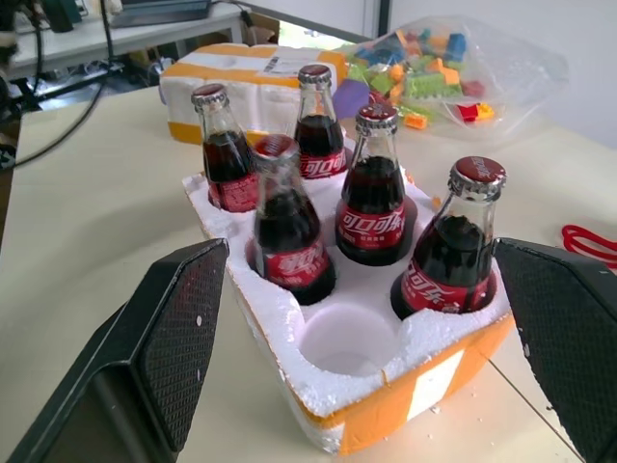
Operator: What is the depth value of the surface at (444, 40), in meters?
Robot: About 0.653m
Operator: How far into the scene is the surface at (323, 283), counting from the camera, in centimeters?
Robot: About 27.8cm
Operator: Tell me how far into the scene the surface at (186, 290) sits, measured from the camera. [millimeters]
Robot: About 74mm
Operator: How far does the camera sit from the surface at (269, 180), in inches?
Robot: About 9.0in
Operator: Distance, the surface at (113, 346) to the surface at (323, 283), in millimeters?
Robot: About 225mm
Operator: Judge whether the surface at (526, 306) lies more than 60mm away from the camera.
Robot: Yes
